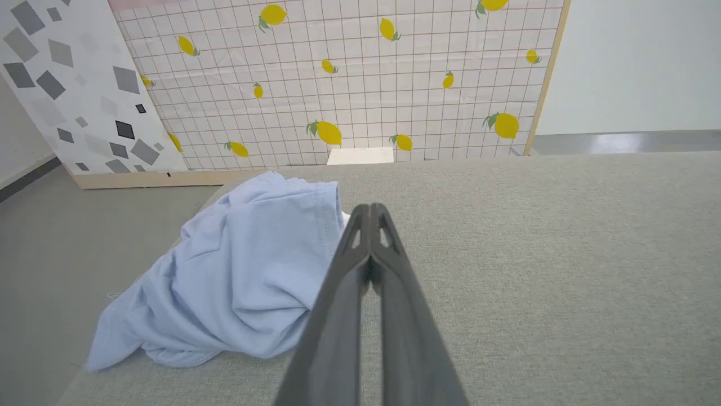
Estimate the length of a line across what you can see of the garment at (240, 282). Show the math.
Actual size ≈ 20.7 cm
Edge pixels: (164, 364), (335, 182)
Apparent size = √((335 − 164)² + (364 − 182)²) = 250 px
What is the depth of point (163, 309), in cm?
20.8
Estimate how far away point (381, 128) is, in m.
0.938
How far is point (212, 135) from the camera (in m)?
0.982
